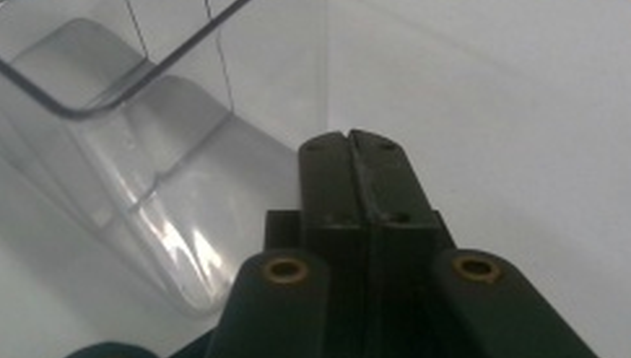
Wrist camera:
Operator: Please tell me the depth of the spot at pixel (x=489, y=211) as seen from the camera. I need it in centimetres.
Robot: 16.8
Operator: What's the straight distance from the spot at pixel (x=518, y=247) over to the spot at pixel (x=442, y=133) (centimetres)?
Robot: 4.3
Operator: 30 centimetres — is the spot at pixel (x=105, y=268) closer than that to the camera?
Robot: Yes
